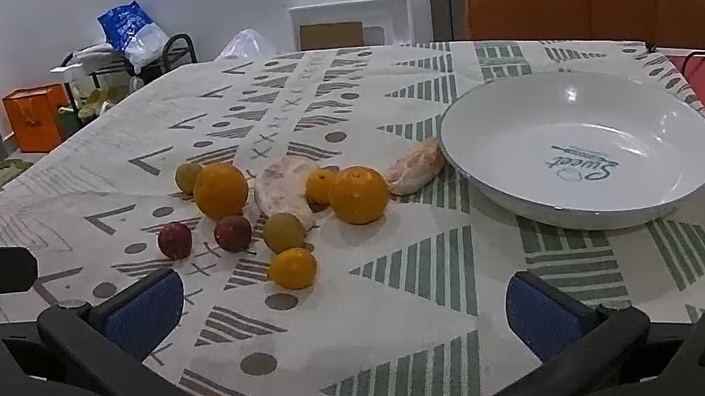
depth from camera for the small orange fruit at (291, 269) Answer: The small orange fruit at (291, 269) sits about 0.283 m away.
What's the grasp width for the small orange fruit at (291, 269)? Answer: I'd say 0.028 m.
